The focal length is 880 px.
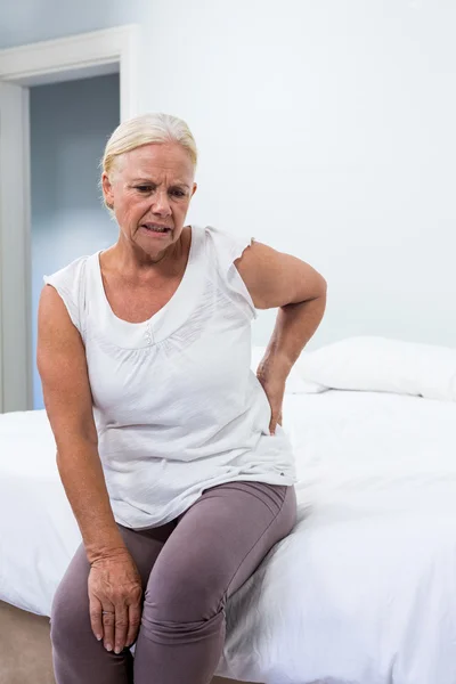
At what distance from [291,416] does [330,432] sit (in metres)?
0.22

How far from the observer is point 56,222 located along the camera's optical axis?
16.6ft

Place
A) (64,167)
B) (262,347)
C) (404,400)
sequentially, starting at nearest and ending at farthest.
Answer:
1. (404,400)
2. (262,347)
3. (64,167)

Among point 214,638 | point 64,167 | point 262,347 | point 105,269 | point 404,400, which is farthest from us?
point 64,167

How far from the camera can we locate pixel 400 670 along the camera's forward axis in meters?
1.21

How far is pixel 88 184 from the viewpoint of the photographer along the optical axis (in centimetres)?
495

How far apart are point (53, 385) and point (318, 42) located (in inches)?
89.7

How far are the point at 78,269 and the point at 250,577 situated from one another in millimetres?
580

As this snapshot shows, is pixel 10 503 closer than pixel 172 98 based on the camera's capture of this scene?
Yes

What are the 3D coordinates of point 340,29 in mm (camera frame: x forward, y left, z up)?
(3182, -408, 1138)

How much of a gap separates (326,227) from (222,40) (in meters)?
0.88

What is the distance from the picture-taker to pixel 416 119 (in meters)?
3.05

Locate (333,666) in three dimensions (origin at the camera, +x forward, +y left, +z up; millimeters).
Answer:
(1238, -149, -459)

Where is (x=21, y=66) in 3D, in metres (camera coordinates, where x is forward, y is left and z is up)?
(4.03, 0.95, 1.27)

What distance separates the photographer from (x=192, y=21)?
11.6 feet

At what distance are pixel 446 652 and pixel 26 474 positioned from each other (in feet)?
2.95

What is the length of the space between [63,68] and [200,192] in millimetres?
933

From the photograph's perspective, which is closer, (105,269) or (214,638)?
(214,638)

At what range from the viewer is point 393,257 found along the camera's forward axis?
3123 millimetres

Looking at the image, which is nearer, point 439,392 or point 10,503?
point 10,503

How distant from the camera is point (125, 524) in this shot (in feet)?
4.60

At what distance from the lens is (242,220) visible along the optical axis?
3.46 metres

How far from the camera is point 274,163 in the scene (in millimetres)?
3369
